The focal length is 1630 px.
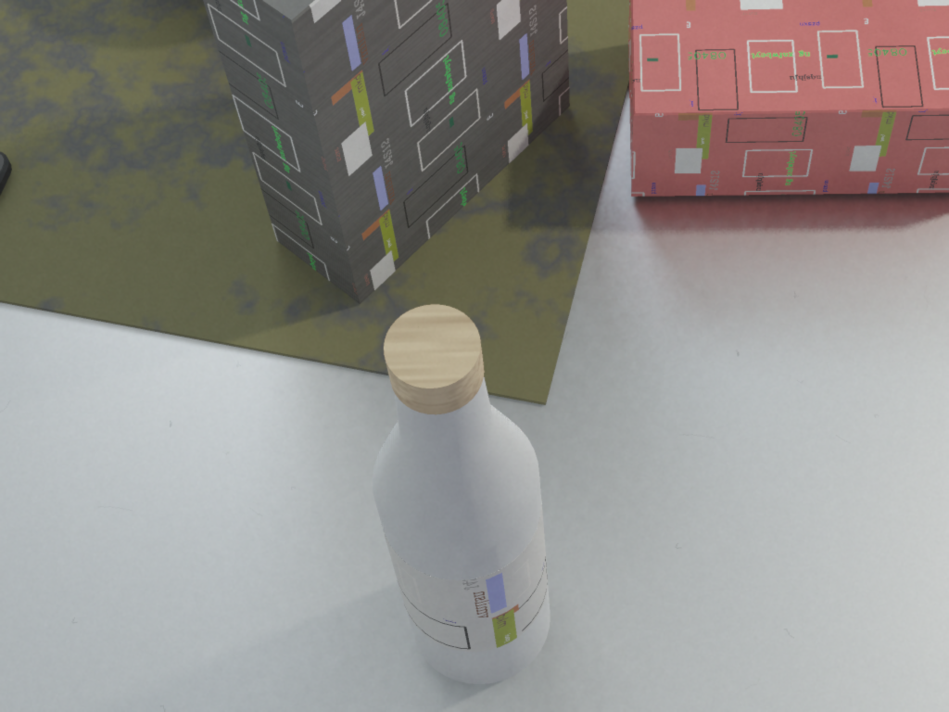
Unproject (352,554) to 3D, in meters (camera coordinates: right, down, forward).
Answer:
(-0.054, 0.088, 0.722)

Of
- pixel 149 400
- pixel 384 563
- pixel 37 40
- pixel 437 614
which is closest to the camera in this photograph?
pixel 437 614

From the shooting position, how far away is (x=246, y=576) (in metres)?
0.720

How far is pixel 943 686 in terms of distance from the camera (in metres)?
0.674

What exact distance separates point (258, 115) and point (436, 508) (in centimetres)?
22.9

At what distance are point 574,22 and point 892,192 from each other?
0.192 metres

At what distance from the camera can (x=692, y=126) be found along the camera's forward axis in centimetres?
75.5

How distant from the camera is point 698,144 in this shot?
766mm

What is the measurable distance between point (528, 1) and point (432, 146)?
78 millimetres

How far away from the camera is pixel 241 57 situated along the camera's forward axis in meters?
0.669

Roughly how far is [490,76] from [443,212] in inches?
3.00

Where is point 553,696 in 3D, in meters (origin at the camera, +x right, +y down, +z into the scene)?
(0.033, 0.142, 0.683)

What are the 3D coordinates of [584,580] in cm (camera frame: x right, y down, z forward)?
(4.8, 9.7, 70.8)

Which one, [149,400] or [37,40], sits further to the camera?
[37,40]

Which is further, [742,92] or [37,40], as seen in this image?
[37,40]

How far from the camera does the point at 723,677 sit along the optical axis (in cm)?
68.2

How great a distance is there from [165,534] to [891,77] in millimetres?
390

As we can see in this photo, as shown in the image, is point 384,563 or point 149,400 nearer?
point 384,563

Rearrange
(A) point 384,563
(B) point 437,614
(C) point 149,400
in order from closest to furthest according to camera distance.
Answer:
(B) point 437,614 → (A) point 384,563 → (C) point 149,400

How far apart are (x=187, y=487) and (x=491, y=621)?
0.185 m

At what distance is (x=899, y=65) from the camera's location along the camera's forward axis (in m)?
0.752

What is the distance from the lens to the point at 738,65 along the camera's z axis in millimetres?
759

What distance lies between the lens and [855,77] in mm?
750
